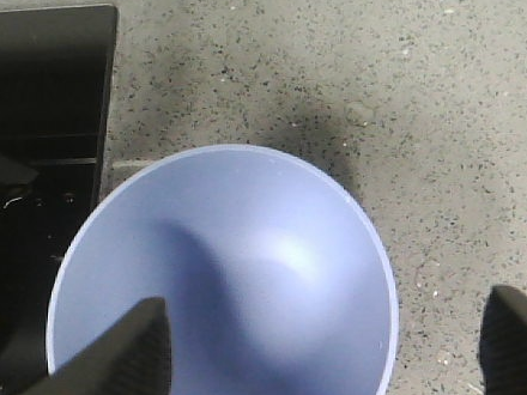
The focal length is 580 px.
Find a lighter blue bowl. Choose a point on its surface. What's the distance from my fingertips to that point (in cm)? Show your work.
Where the fingertips would meet: pixel (332, 334), depth: about 11.7 cm
Lighter blue bowl: pixel (267, 262), depth: about 31.6 cm
Ahead = object depth - fingertip depth = 31.6 - 11.7 = 19.9 cm
Right of the fingertips: about -3.4 cm
Down from the fingertips: about 1.5 cm
Straight-line distance = sqrt(ahead^2 + right^2 + down^2) = sqrt(19.9^2 + (-3.4)^2 + 1.5^2) = 20.2 cm
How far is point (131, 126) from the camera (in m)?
0.36
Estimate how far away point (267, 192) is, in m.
0.30
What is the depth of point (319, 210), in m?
0.29
